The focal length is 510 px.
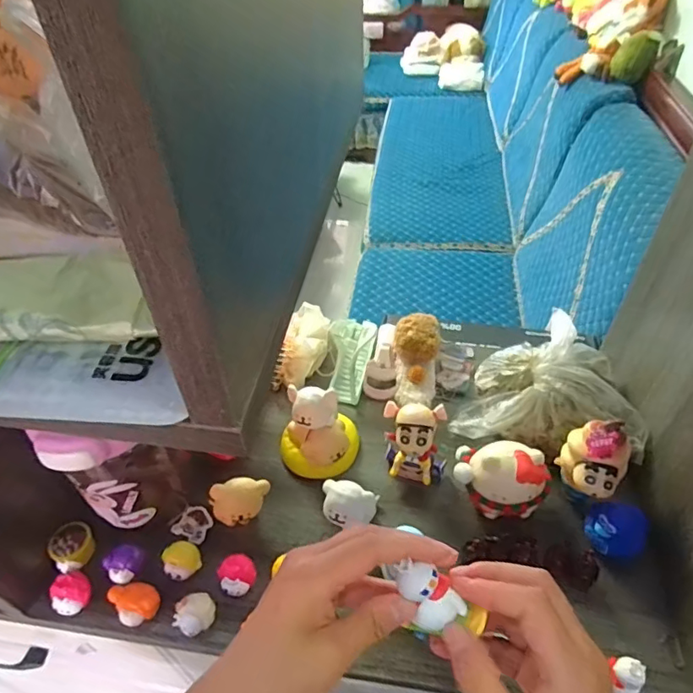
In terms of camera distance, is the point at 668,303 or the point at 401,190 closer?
the point at 668,303

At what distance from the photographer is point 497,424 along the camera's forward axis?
1.599ft

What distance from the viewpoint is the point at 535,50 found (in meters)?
2.202

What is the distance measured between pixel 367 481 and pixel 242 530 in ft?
0.391

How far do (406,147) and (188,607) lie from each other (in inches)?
97.17

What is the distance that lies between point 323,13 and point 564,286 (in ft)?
3.563

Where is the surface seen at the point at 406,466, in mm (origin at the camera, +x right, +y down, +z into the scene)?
(56, 111, 469)

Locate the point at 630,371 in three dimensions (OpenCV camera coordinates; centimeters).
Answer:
(27.4, 2.4, 49.2)

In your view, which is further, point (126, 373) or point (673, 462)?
point (673, 462)

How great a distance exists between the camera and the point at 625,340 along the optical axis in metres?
0.508

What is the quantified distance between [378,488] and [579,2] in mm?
2395

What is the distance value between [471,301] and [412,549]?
141.1 cm

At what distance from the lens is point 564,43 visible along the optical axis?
1953 millimetres

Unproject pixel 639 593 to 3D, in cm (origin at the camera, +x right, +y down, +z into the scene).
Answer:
(23.4, 19.8, 40.7)

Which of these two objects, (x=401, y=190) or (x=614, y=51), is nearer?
(x=614, y=51)

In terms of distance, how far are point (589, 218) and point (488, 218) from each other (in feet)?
2.591

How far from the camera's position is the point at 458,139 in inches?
99.91

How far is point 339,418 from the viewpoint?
49.0 cm

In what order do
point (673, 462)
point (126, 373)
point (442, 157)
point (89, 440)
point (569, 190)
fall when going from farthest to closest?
point (442, 157) → point (569, 190) → point (673, 462) → point (89, 440) → point (126, 373)

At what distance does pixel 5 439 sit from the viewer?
416mm

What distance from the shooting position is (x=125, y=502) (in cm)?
38.8

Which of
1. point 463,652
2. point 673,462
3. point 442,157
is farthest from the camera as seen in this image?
point 442,157

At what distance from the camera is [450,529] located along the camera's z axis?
43.8 cm
